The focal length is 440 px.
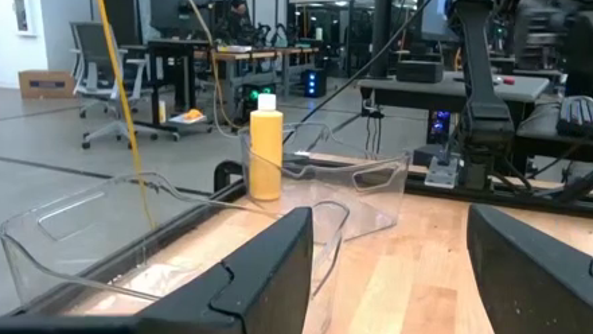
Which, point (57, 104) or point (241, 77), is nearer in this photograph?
point (241, 77)

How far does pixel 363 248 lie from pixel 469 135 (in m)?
0.283

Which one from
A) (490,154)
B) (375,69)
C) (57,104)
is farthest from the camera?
(57,104)

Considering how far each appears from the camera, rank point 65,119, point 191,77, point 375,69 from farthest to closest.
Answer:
point 65,119, point 191,77, point 375,69

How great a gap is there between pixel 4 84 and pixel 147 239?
684.0 cm

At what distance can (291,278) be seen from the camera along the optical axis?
0.084 m

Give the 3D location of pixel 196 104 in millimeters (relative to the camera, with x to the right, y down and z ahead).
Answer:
(-1016, -654, 4643)

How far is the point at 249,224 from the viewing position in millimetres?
624

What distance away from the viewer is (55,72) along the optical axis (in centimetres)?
595.6

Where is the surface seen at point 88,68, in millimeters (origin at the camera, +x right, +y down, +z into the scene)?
(-1701, -819, 3749)

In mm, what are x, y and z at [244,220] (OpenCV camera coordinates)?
(-72, 74, 634)

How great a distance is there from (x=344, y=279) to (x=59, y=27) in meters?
6.555

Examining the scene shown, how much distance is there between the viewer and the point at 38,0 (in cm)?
567.2

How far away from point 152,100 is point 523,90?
3.659 metres

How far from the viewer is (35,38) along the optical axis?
5868 mm

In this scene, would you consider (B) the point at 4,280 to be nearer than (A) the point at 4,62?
Yes

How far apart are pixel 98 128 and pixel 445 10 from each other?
431.2cm

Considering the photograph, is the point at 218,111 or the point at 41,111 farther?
the point at 41,111

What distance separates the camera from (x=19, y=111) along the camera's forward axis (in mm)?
5259

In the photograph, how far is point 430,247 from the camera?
0.553 m

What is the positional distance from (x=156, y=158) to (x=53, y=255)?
3.342m

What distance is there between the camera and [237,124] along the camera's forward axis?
15.210ft

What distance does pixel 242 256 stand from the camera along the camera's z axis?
0.080 metres
